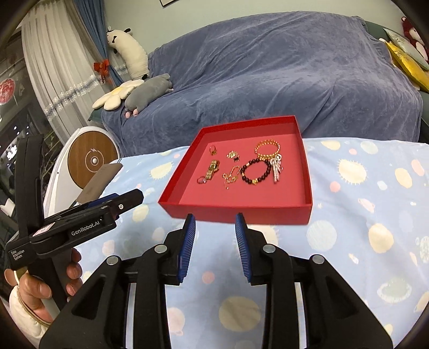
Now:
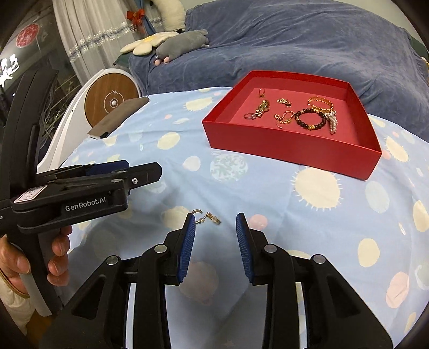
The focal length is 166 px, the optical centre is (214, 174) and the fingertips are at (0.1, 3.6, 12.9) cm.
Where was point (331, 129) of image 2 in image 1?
[275, 177]
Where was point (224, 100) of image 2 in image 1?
[177, 170]
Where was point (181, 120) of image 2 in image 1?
[149, 190]
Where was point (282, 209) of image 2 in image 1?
[227, 267]
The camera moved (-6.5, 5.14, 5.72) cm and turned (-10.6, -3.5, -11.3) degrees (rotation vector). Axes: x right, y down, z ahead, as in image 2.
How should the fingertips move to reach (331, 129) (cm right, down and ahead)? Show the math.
Match in image 1: (275, 177)
Lens distortion: too large to triangulate
Depth by eye ≈ 21.3 cm
Right of the camera ≈ 19.1 cm
Down from the camera ≈ -7.4 cm
Offset = (right, down, depth) - fingertips = (19.1, -7.4, 21.3) - (0.1, 3.6, 12.9) = (19.0, -11.0, 8.4) cm
Between the fingers? no
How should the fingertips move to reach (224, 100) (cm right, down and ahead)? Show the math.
Match in image 1: (177, 170)
Lens distortion: too large to triangulate
Depth by eye ≈ 25.6 cm
Right of the camera ≈ 1.6 cm
Down from the camera ≈ -12.3 cm
Offset = (right, down, depth) - fingertips = (1.6, -12.3, 25.6) - (0.1, 3.6, 12.9) = (1.5, -15.9, 12.7) cm
Between the fingers? no
